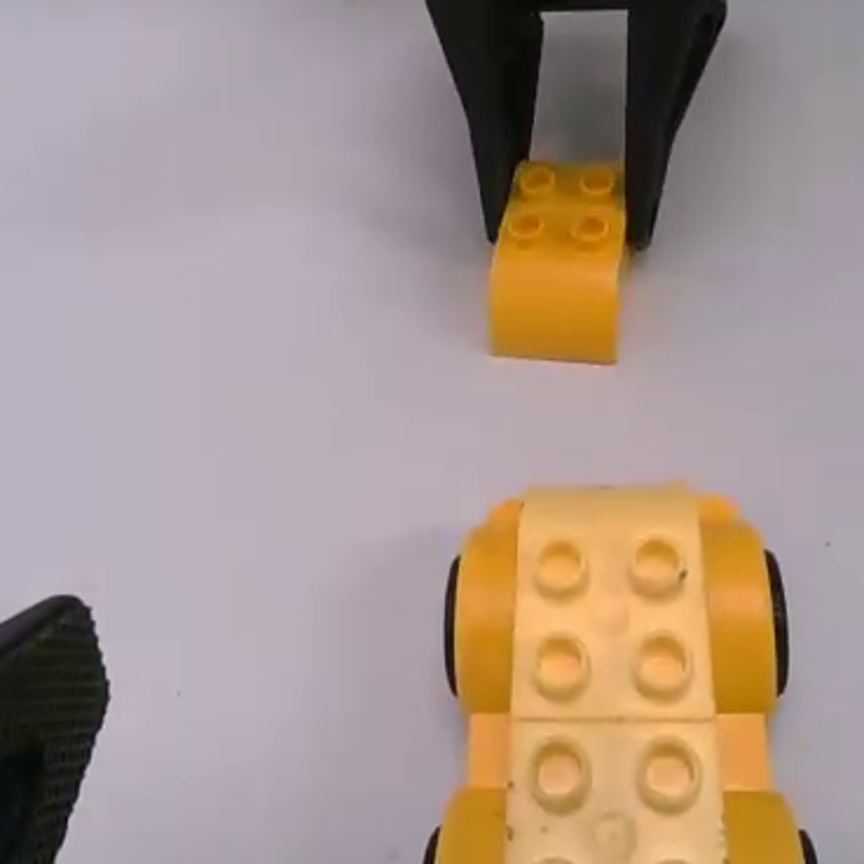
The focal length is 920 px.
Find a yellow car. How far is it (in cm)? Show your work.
Pixel: (612, 642)
Edge pixels: (455, 674), (778, 674)
Size in pixels = 778 - 455 = 323 px
Actual size ≈ 5.5 cm
Depth = focal length × actual size / size in pixels = 920 × 5.5 / 323 = 15.7 cm
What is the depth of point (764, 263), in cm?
24.4
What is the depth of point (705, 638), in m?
0.14
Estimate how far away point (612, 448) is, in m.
0.21
